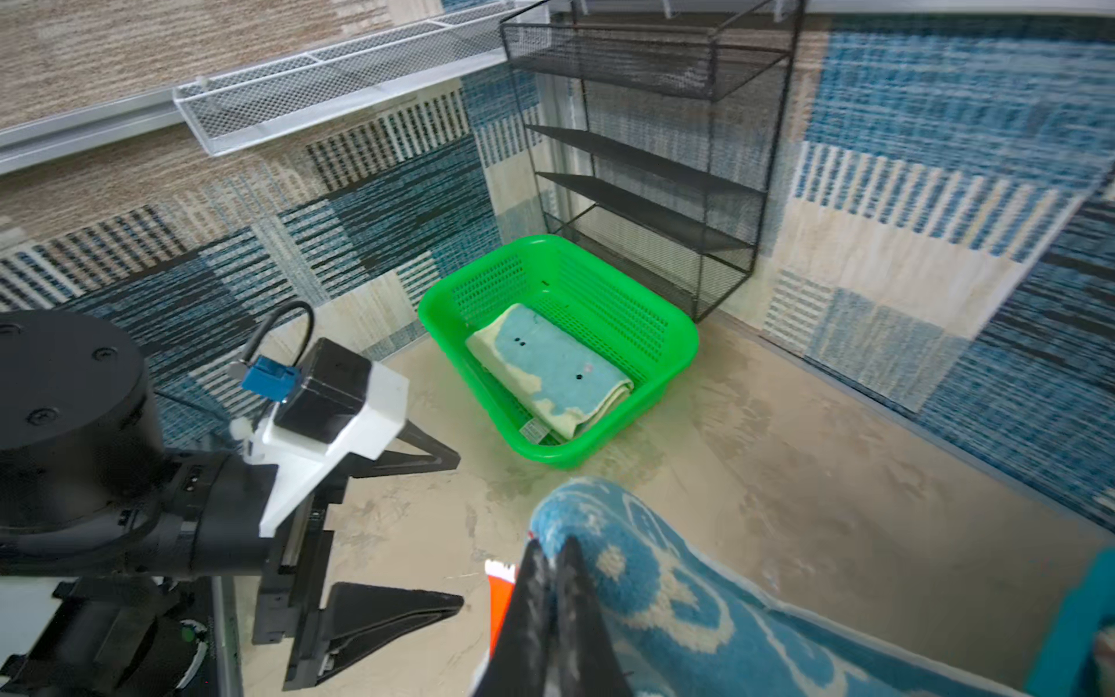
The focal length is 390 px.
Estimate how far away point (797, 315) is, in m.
0.54
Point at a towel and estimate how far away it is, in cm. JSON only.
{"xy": [551, 371], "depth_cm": 56.3}
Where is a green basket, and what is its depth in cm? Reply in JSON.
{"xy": [540, 272], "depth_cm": 70.1}
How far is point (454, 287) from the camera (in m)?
0.63
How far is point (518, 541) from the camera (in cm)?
43.8
